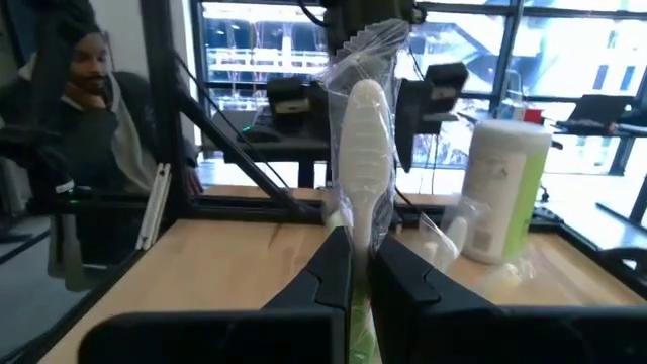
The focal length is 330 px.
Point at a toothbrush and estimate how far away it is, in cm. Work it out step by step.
Location: (365, 158)
Edge pixels: (339, 179), (388, 179)
Apparent size = 388 - 339 = 49 px
Actual size: about 1.4 cm
Depth = focal length * actual size / apparent size = 330 * 1.4 / 49 = 9.4 cm
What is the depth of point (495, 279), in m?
0.481
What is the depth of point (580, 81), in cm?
318.0
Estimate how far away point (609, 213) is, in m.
2.832
